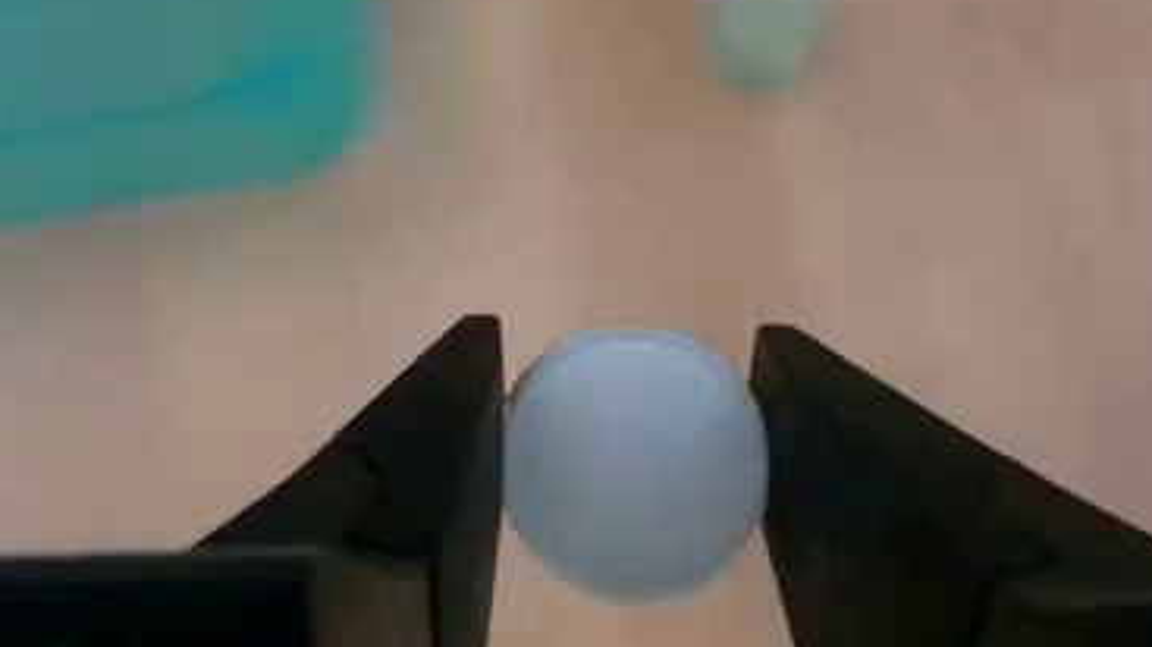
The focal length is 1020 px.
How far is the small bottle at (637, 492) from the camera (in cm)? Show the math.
True size ≈ 2.6 cm
Opposite edges: (637, 331), (637, 601)
Apparent size = 601 - 331 = 270 px
Depth = focal length × true size / apparent size = 1020 × 2.6 / 270 = 9.8 cm
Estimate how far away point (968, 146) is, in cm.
20.9
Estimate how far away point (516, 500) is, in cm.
9.8
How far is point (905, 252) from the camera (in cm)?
20.7
